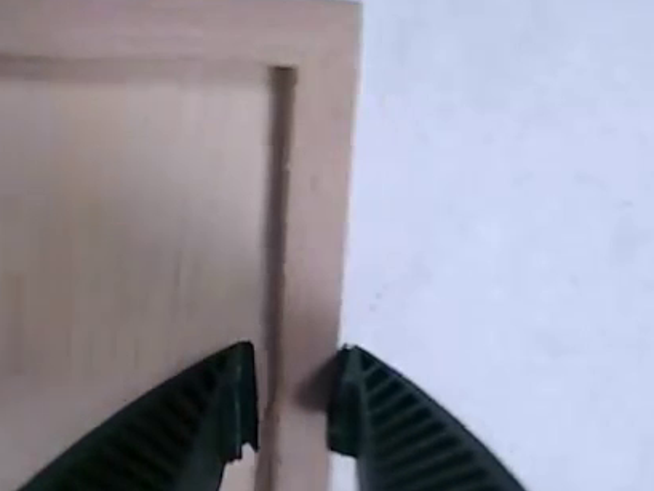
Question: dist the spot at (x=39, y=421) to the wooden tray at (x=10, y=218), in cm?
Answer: Roughly 4.1 cm in a straight line.

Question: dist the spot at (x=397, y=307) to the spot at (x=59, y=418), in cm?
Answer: Roughly 7.2 cm in a straight line.

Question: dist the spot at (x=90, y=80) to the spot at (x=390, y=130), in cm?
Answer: Roughly 5.8 cm in a straight line.

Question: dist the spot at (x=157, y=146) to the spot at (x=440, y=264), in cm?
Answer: Roughly 6.4 cm in a straight line.

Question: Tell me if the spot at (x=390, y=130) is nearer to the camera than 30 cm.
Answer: yes

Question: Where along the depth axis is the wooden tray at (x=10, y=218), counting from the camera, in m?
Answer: Maybe 0.129 m.

